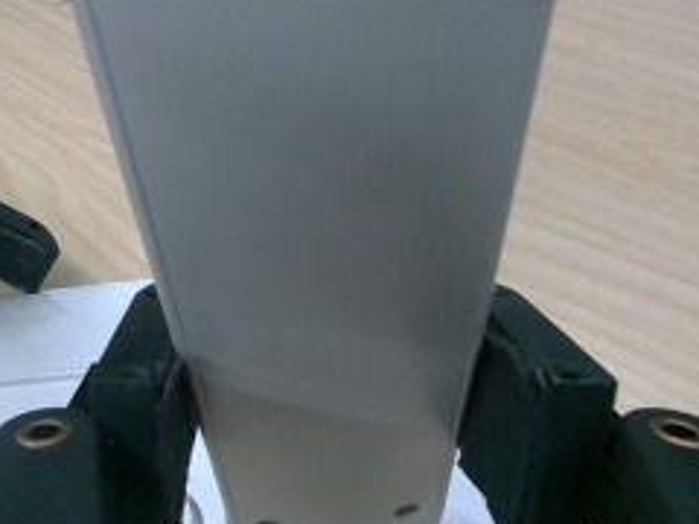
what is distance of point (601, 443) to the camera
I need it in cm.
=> approximately 7.4 cm
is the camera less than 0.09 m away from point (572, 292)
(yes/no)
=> no
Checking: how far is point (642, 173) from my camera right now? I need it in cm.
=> approximately 26.5 cm
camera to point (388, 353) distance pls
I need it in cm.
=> approximately 7.9 cm
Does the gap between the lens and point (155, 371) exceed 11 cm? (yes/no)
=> no
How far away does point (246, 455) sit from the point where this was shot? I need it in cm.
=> approximately 9.0 cm
